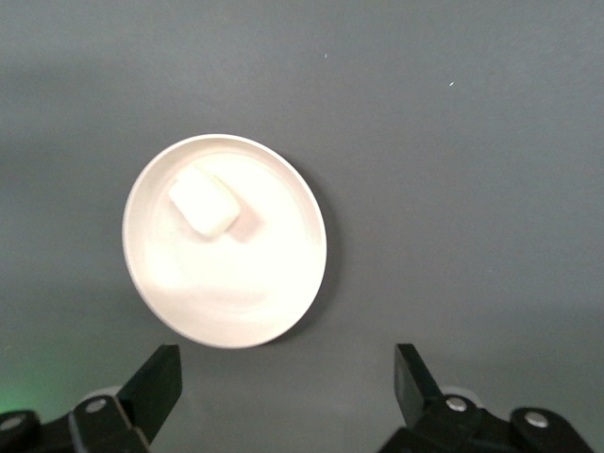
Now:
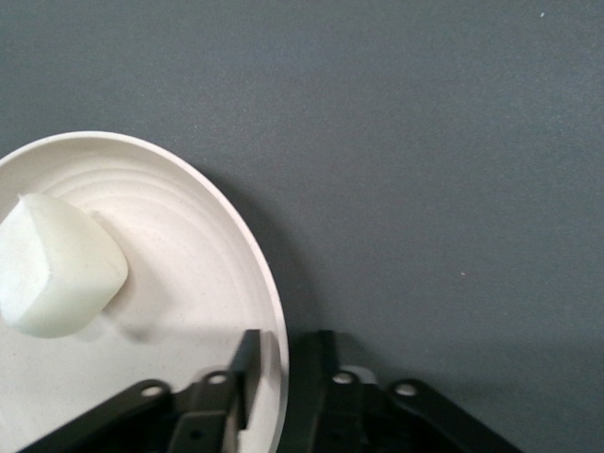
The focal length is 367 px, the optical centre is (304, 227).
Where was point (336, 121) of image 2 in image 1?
[348, 130]
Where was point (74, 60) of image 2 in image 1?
[195, 84]
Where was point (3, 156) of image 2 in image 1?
[152, 139]
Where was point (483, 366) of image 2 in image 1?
[414, 251]
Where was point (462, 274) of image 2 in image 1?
[407, 208]
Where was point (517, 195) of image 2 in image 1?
[435, 171]
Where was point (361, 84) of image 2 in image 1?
[362, 111]
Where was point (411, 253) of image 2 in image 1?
[383, 198]
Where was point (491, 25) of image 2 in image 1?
[428, 84]
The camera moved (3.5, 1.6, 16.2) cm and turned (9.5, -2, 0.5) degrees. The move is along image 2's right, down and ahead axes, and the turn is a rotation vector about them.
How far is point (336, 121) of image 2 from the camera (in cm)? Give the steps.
In image 1: (348, 130)
Lens distortion: small
Corrected for the turn = (348, 130) rotated by (-9.5, 2, -0.5) degrees = (359, 192)
Disparity in y = 192 - 121 = 71 px
Pixels from centre = 192 - 227 = -35 px
Depth = (focal length × move down - pixels from centre × move ahead) / disparity = (367 × 1.6 - (-35) × 16.2) / 71 = (587.2 - (-567)) / 71 = 1154.2 / 71 = 16.3 cm
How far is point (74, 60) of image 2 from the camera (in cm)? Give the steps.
In image 1: (195, 84)
Lens distortion: small
Corrected for the turn = (195, 84) rotated by (-9.5, 2, -0.5) degrees = (213, 152)
Disparity in x = 213 - 74 = 139 px
Pixels from centre = 213 - 304 = -91 px
Depth = (focal length × move right - pixels from centre × move ahead) / disparity = (367 × 3.5 - (-91) × 16.2) / 139 = (1284.5 - (-1474.2)) / 139 = 2758.7 / 139 = 19.8 cm
